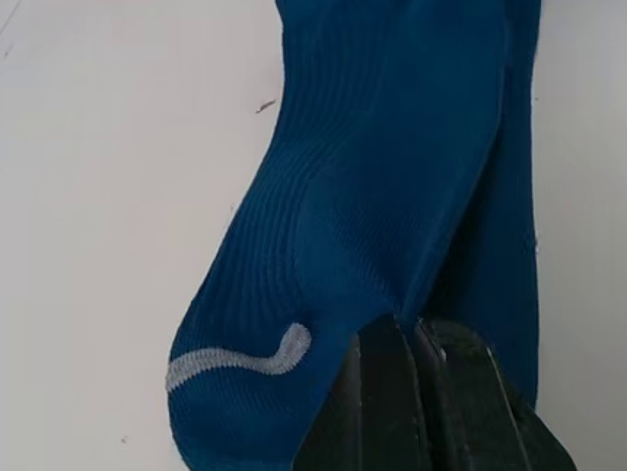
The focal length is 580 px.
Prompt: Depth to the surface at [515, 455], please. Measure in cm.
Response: Approx. 6.0 centimeters.

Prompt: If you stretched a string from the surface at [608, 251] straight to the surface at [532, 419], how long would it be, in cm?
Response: Approx. 7.7 centimeters.

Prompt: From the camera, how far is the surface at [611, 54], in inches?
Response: Approx. 6.2 inches.

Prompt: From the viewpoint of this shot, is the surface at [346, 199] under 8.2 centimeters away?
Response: No.

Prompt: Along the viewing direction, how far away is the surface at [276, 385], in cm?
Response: Approx. 12.1 centimeters.

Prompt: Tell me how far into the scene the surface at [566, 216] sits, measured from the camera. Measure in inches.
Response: Approx. 5.4 inches.

